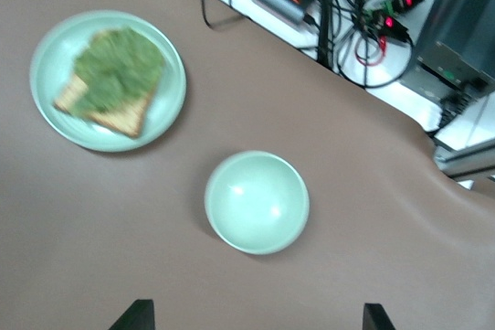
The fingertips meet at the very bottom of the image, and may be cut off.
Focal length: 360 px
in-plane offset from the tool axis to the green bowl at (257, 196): 26mm left and 18mm up
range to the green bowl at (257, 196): 517mm
